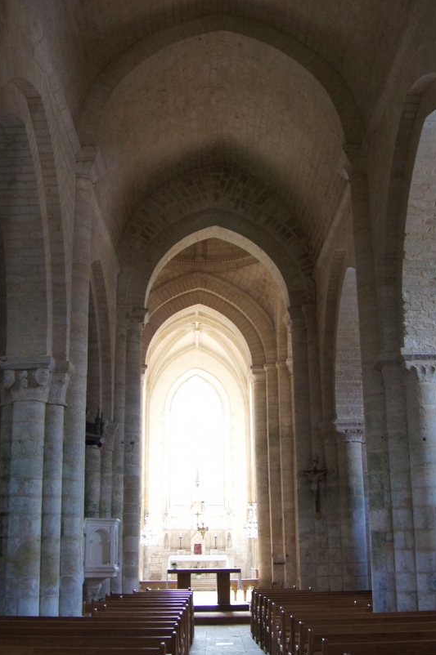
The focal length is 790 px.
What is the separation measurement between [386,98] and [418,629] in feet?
25.6

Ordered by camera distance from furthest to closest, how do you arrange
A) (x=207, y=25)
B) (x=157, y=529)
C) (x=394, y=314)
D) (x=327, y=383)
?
(x=157, y=529) → (x=327, y=383) → (x=207, y=25) → (x=394, y=314)

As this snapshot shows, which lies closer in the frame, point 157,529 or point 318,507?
point 318,507

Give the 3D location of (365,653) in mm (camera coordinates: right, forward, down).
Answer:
(1138, 6198, 2524)

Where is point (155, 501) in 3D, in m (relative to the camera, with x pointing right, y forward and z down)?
(-2.82, 35.72, 7.81)

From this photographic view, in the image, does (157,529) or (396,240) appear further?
(157,529)

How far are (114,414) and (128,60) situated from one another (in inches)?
322

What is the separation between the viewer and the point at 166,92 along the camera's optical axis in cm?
1587

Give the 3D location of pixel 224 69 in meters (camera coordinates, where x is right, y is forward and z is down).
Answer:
(0.13, 15.84, -5.23)

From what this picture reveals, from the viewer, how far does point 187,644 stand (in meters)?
11.7

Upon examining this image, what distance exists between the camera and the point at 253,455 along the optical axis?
31.1 meters

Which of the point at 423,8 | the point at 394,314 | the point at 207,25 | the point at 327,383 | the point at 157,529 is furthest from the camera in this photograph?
the point at 157,529

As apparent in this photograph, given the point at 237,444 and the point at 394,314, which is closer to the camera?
the point at 394,314

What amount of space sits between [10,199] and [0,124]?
1135 mm

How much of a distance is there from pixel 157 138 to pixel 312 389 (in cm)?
694

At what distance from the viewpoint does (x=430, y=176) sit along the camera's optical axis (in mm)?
11338

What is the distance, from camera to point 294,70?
47.6 ft

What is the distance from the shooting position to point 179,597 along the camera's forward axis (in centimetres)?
1363

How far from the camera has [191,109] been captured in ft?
56.0

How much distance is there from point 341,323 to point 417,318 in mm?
5815

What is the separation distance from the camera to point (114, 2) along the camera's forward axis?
12.8m

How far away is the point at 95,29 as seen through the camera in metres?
13.0

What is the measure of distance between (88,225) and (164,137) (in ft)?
16.5
